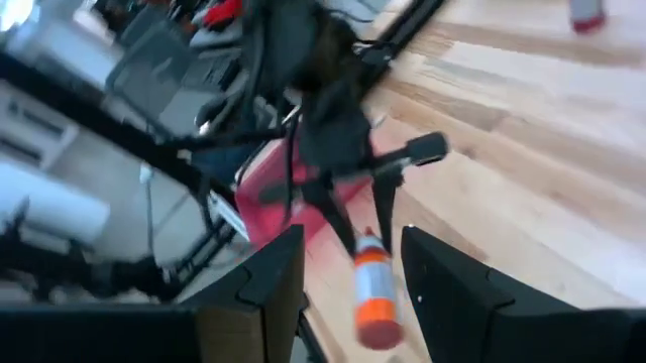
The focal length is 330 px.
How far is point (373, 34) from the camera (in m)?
0.753
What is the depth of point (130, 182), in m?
4.236
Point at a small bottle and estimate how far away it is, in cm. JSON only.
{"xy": [380, 331], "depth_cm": 25.1}
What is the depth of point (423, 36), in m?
0.644
